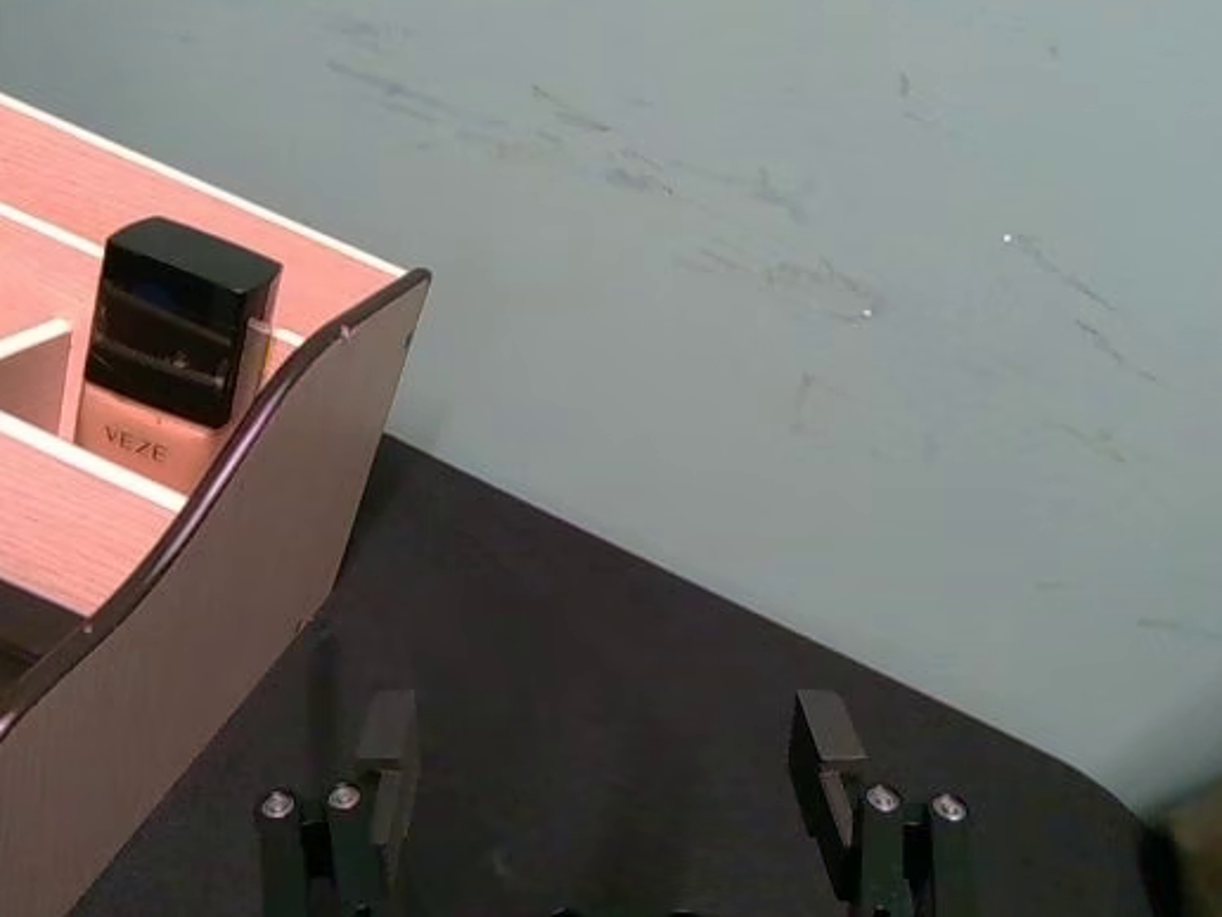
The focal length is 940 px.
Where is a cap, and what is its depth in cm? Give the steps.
Position in the image: (181, 295)
Endpoints: (150, 407), (207, 233)
Apparent size = √((207 − 150)² + (407 − 233)²) = 183 px
Real size ≈ 4.6 cm
Depth = focal length × real size ÷ apparent size = 940 × 4.6 ÷ 183 = 23.6 cm
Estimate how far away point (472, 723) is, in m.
0.327
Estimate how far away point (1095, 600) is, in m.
0.427
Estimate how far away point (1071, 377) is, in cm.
39.6
